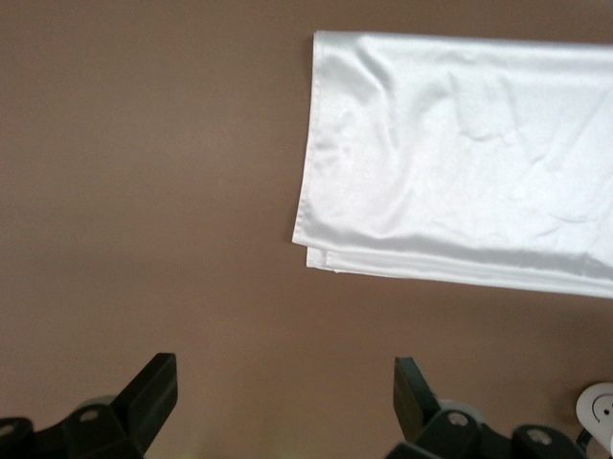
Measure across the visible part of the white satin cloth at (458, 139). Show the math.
Actual size ≈ 35.5 cm
Edge pixels: (451, 281), (464, 39)
Size in the image = √((464 - 451)² + (281 - 39)²) = 242 px
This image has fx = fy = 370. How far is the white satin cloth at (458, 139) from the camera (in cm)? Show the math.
Depth = focal length · actual size / size in the image = 370 · 35.5 / 242 = 54.3 cm
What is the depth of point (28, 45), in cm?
58.1
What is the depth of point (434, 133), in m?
0.546
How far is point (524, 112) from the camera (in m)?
0.532
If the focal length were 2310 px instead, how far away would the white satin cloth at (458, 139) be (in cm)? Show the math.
Depth = focal length · actual size / size in the image = 2310 · 35.5 / 242 = 338.9 cm
